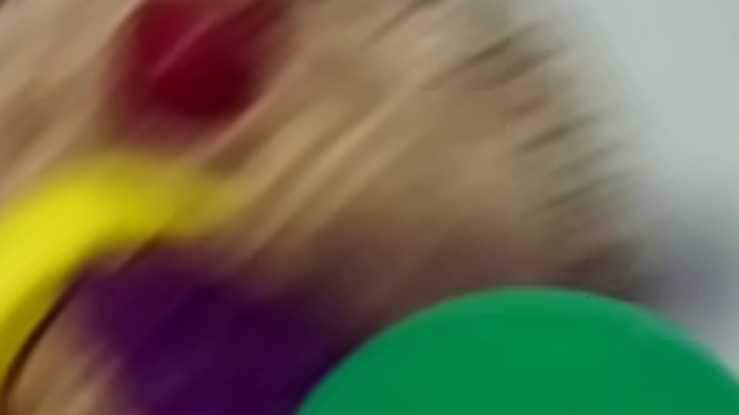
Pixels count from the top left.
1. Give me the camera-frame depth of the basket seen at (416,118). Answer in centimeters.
32.5
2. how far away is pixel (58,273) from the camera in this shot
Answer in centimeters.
29.8
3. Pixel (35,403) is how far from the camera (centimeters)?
31.2
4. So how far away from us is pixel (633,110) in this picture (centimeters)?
32.6
